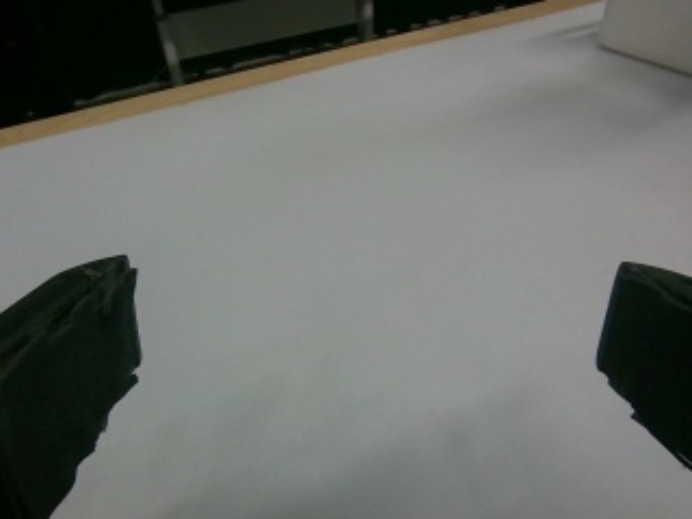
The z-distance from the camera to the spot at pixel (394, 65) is 45 cm.
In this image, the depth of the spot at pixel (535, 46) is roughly 47 cm.
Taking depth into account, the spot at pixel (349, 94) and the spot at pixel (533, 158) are 17 cm apart.
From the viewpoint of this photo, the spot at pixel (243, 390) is 19 cm away.
